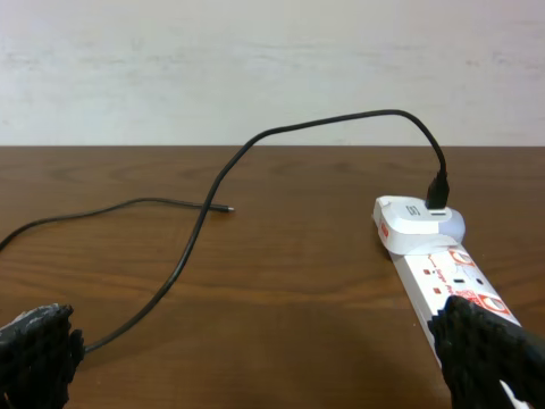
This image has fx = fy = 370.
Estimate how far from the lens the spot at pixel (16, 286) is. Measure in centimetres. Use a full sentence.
The spot at pixel (16, 286) lies at roughly 32.7 centimetres from the camera.
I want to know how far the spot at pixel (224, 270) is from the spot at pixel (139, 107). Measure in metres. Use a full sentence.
The distance separating the spot at pixel (224, 270) and the spot at pixel (139, 107) is roughly 0.355 metres.
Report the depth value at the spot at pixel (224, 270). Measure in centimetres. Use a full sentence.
The camera sees the spot at pixel (224, 270) at a depth of 35.2 centimetres.
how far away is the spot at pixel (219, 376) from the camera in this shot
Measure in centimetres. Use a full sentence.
The camera sees the spot at pixel (219, 376) at a depth of 25.9 centimetres.
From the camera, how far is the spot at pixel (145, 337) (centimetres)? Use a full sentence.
The depth of the spot at pixel (145, 337) is 28.5 centimetres.
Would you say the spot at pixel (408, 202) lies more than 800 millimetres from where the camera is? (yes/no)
no
